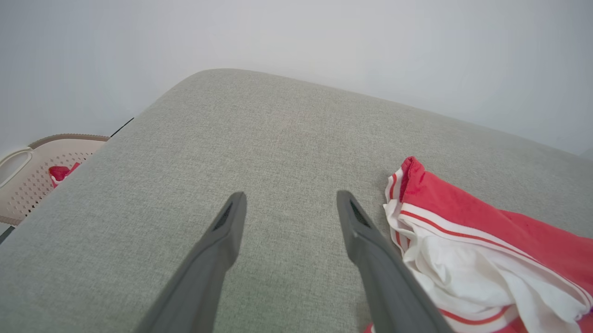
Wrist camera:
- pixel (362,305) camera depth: 16.8 cm
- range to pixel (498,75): 48.0 cm
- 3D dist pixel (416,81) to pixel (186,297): 61.2 cm
